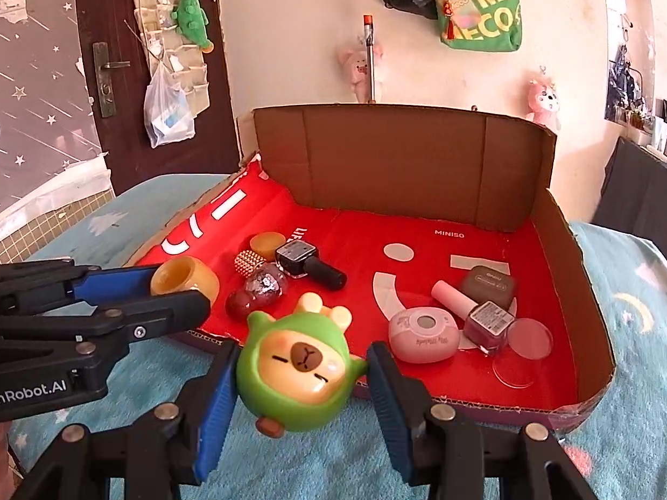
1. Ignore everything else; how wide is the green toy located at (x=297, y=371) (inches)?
1.5 in
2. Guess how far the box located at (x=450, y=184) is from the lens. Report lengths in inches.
13.4 in
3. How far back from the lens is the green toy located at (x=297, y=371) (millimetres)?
96 mm
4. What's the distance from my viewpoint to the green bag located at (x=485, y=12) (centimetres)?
73.8 cm
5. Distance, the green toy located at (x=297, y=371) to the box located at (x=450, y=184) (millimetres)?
321 mm
